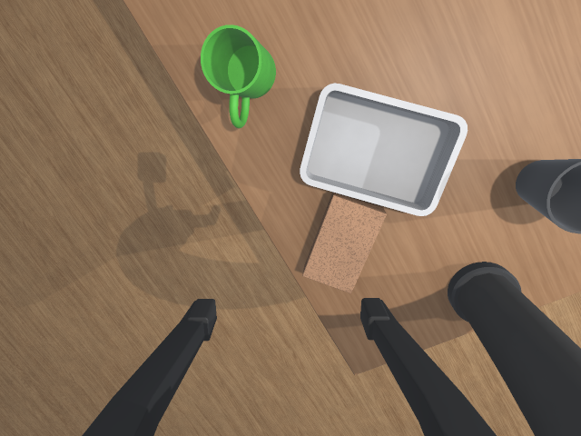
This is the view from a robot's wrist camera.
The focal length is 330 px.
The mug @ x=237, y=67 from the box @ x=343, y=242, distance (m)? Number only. 0.263
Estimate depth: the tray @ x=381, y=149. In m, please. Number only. 0.427
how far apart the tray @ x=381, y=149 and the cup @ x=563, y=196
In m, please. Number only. 0.227
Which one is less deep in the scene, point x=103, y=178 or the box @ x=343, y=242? box @ x=343, y=242
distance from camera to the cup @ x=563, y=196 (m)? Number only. 0.404
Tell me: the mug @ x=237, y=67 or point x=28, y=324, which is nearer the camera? mug @ x=237, y=67
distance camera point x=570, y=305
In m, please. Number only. 1.131
